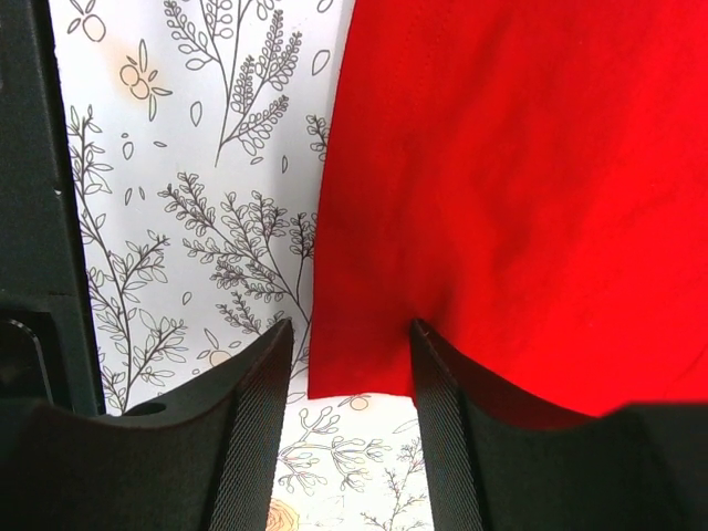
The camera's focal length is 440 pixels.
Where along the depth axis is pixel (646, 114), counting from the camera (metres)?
0.118 metres

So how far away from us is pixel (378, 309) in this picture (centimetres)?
14.8 centimetres

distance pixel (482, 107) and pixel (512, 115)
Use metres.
0.009 metres

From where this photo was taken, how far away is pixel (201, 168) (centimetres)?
12.6 centimetres

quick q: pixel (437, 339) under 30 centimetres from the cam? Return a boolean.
true

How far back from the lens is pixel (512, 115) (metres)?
0.119 metres

